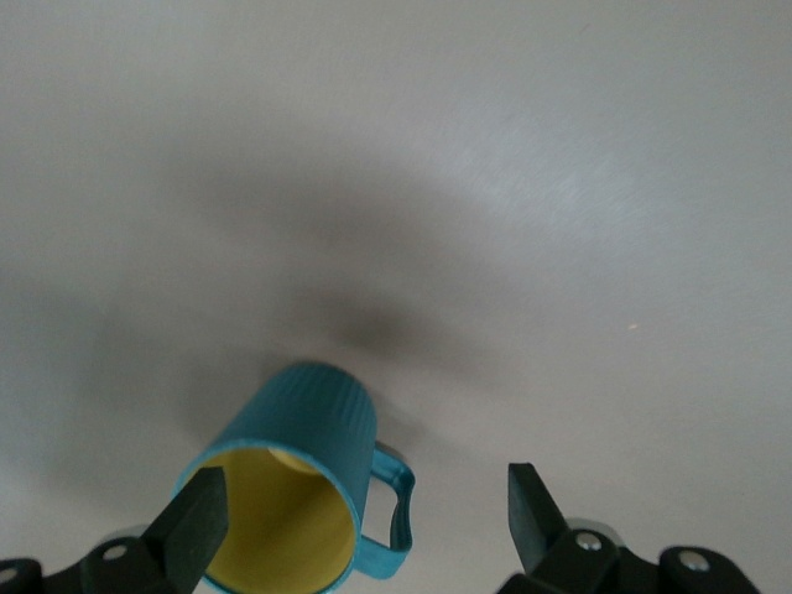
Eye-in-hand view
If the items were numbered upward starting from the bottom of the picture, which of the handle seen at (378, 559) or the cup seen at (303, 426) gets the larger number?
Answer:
the cup
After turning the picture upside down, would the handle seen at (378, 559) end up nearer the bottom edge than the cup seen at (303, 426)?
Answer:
no
